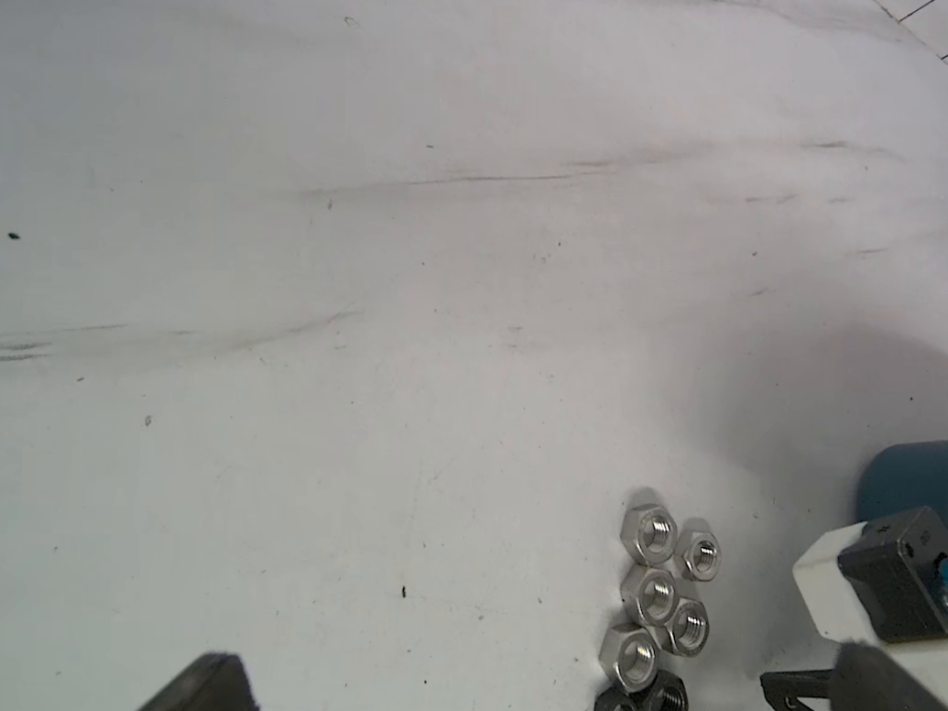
In this image, the small silver nut at 648,530 sits on the gripper's right.
